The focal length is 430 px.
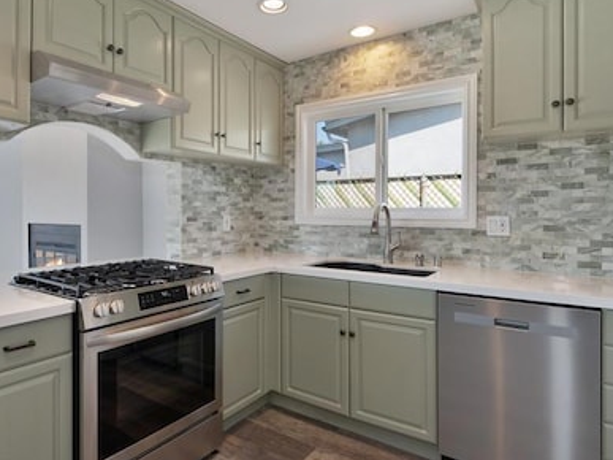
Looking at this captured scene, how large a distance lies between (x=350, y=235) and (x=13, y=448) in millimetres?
2216

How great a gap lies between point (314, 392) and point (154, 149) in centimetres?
170

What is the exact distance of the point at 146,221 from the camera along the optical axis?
297 cm

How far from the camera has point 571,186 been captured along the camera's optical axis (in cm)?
234

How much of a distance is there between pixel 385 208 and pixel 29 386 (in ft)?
6.88

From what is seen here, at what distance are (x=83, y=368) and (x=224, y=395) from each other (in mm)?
931

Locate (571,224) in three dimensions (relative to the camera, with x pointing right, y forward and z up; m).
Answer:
(1.34, 2.35, 0.03)

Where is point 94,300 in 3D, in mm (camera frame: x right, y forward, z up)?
(-802, 1539, -264)

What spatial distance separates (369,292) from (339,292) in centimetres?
18

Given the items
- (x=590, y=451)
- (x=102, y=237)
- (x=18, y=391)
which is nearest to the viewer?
(x=18, y=391)

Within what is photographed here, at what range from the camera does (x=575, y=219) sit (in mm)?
2336

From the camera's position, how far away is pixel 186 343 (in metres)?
1.99

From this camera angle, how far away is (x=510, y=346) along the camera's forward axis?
6.46 feet

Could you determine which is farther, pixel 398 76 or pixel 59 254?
pixel 59 254

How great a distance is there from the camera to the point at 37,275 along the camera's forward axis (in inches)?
71.9

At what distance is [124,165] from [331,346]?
10.7 ft

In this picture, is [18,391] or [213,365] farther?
[213,365]

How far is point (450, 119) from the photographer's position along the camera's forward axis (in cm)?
272

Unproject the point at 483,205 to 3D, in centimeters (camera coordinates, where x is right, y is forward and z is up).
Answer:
(101, 258, 15)

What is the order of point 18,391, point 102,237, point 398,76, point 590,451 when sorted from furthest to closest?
point 102,237 → point 398,76 → point 590,451 → point 18,391

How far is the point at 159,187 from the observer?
2.86 m

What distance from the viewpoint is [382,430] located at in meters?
2.37

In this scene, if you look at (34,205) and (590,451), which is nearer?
(590,451)
